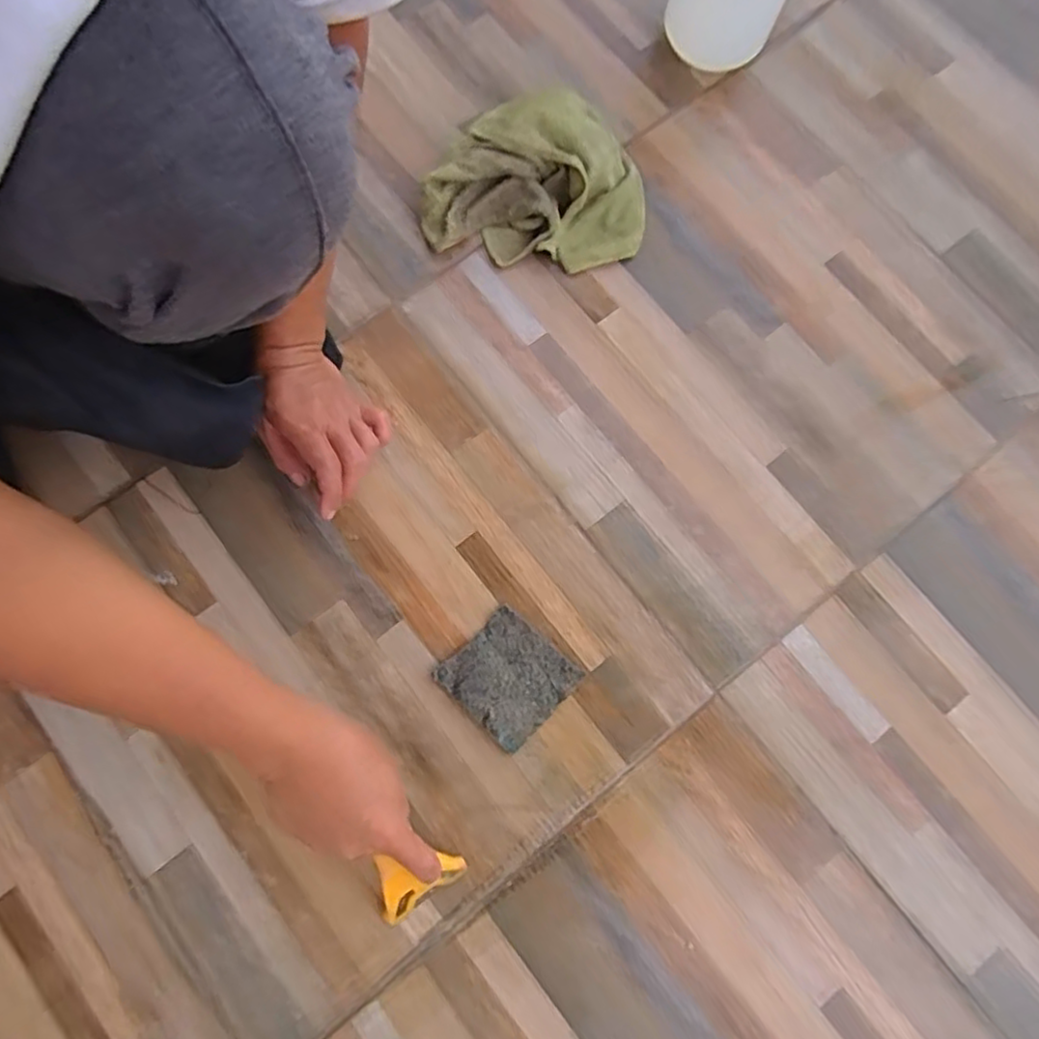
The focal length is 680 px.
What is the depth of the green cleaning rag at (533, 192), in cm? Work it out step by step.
Endpoints: (422, 183), (643, 184)
Real span ~ 18.5 cm
Apparent span = sqrt((643 - 422)**2 + (184 - 183)**2) = 221 px
Distance from the camera = focal length * real span / apparent span = 680 * 18.5 / 221 = 56.9 cm
